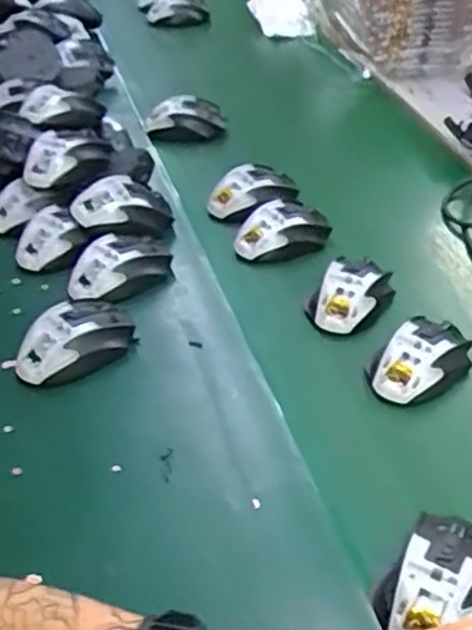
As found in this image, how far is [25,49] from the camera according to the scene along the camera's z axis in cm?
108.0

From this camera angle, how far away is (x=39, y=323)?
26.97 inches

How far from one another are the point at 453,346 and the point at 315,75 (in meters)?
0.892

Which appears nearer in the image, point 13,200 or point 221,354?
point 221,354

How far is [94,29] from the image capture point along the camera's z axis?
52.94 inches

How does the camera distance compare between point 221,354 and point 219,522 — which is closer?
point 219,522

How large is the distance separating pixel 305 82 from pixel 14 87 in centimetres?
62.7

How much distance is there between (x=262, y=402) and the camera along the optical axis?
0.651 meters

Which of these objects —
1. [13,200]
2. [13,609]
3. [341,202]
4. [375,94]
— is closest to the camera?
[13,609]

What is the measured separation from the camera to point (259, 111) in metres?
1.540

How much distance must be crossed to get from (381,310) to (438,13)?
646 millimetres

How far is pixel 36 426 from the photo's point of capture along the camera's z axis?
63.3 cm

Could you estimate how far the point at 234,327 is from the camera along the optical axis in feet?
2.395

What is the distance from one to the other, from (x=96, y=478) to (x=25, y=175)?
1.416 feet

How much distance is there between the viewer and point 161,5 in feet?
4.724

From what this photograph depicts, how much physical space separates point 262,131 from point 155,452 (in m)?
1.093

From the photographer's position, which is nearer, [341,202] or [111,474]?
[111,474]

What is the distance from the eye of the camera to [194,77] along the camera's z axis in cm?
148.8

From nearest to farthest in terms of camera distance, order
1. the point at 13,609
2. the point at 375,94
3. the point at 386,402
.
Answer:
the point at 13,609
the point at 386,402
the point at 375,94

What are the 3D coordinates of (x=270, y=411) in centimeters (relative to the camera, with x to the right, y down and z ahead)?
(3.1, 8.7, 64.4)

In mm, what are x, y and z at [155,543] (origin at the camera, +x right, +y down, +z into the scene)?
(-62, 176, 544)

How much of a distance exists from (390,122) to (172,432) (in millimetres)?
950

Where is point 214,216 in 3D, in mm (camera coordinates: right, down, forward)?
(-26, -117, 912)
